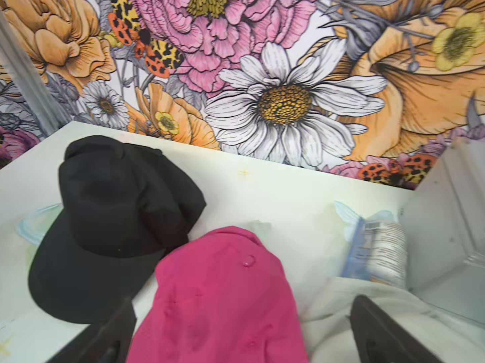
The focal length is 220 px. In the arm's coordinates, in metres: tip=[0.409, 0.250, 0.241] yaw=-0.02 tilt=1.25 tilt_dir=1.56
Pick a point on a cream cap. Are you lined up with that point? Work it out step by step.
Cream cap: at (418, 327)
Spot straight below the gripper: below the picture
Gap right in the picture: about 0.148 m
Gap up in the picture: about 0.020 m
Picture right, in the arm's axes = (cos(yaw), sin(yaw)) = (cos(-0.02), sin(-0.02)) = (1.000, -0.020)
Picture up, in the arm's axes = (-sin(yaw), cos(yaw)) = (0.020, 1.000)
Move = gap right * picture right + gap up * picture up = 0.148 * (1.000, -0.020) + 0.020 * (0.020, 1.000) = (0.148, 0.017) m
Goal = tip + move = (0.409, 0.250) + (0.148, 0.017) = (0.557, 0.267) m
Distance to move = sqrt(0.148^2 + 0.017^2) = 0.149 m
Lined up (within 0.02 m)? 0.149 >= 0.02, so no
